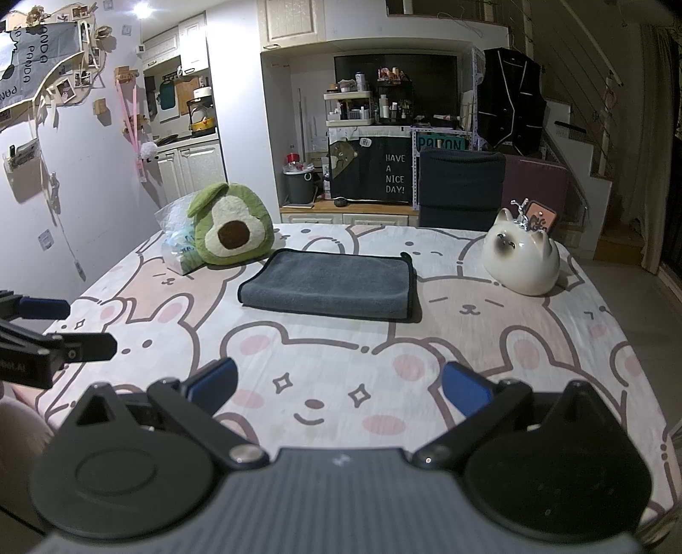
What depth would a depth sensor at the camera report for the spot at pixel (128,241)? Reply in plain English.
Roughly 3.5 ft.
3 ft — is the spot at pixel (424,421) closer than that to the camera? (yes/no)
yes
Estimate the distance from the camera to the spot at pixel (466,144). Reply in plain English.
Its depth is about 6.1 ft.
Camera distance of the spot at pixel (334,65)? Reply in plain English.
6.7 ft, roughly.
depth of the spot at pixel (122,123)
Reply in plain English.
3.0 ft or so.
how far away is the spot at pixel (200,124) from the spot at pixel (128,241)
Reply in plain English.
My estimate is 5.2 ft.
